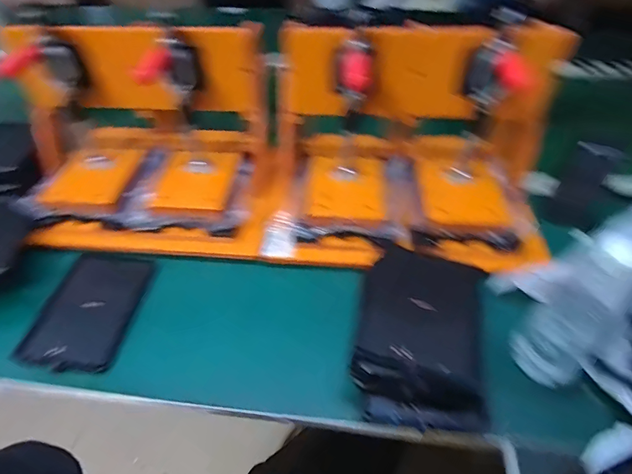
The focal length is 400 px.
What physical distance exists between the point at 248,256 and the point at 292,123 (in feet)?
0.657

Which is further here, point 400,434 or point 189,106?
point 189,106

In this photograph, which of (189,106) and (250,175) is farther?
(250,175)

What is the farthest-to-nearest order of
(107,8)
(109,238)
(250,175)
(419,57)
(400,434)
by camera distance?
(107,8)
(250,175)
(109,238)
(419,57)
(400,434)

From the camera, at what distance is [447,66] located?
1.711ft

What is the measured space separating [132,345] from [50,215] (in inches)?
9.71

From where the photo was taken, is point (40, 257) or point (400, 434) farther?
point (40, 257)

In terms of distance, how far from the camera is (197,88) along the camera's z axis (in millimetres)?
525

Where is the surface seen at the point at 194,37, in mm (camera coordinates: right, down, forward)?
(-148, -242, 483)

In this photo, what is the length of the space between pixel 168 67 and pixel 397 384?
1.459ft

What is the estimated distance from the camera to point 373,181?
0.559m

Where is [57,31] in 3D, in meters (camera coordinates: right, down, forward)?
(-0.317, -0.252, 0.481)

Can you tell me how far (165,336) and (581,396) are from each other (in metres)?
0.473

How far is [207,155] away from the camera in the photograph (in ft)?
2.076

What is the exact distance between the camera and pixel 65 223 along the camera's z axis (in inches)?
22.41

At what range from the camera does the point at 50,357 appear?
0.462 metres

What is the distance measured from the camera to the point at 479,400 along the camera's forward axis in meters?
0.398

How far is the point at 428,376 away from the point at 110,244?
0.451 metres

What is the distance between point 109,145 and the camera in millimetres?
647

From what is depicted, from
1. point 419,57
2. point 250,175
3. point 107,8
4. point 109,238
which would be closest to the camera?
point 419,57

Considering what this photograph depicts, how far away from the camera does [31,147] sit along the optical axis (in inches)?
25.03

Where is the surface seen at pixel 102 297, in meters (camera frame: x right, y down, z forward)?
(-0.282, 0.080, 0.520)

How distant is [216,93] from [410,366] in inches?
16.45
